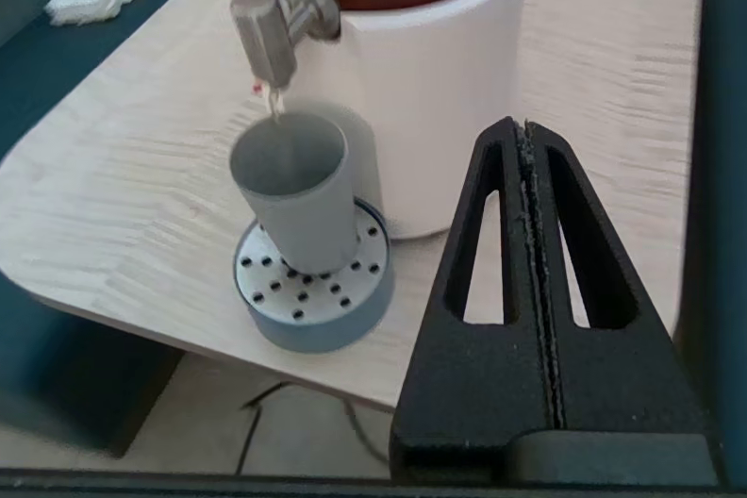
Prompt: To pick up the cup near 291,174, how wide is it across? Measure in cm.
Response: 6.7cm

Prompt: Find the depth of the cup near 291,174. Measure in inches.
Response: 16.9in

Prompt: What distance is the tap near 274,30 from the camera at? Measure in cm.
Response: 32.5cm

